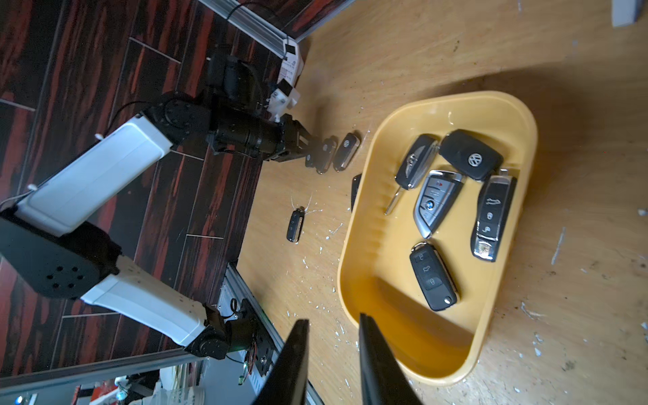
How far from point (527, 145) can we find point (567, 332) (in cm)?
14.3

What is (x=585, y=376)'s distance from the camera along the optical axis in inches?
6.62

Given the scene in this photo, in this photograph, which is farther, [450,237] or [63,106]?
[63,106]

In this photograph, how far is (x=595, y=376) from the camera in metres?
0.164

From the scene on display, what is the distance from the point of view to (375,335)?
0.267 ft

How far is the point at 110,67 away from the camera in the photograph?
22.18 inches

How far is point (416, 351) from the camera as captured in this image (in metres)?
0.232

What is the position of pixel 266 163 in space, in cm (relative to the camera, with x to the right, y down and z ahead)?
(-19.5, -10.9, 71.7)

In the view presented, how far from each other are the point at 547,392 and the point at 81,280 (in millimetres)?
543

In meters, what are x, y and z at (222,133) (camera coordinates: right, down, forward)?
(-0.170, -0.100, 0.364)

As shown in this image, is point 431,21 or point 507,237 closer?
point 507,237

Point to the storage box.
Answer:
(438,368)

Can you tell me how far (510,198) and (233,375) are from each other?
0.736 metres

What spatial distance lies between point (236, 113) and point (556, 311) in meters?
0.442

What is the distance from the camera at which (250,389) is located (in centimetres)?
52.9

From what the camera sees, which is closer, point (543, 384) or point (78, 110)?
point (543, 384)

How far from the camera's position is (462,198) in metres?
0.254

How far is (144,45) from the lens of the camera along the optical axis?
1.945ft
